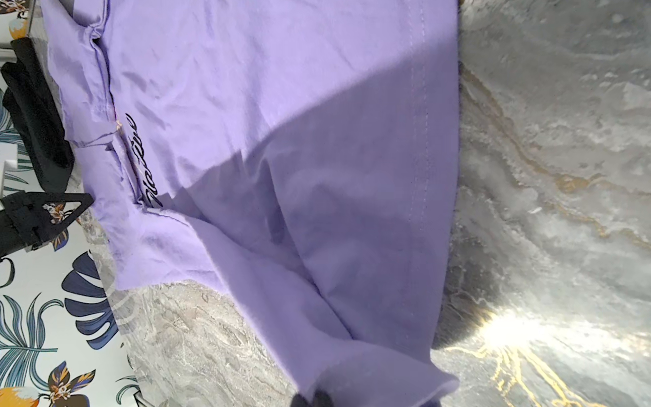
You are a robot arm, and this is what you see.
In the real scene, the point at (151, 70) and the point at (617, 369) are separated by 373 mm, point to point.
Of the point at (533, 71) and the point at (151, 70), the more remote from the camera is the point at (151, 70).
Comparing the point at (7, 389) with the point at (1, 208), the object at greater depth is the point at (7, 389).
Between the point at (617, 369) and the point at (180, 311), the one closer to the camera is the point at (617, 369).
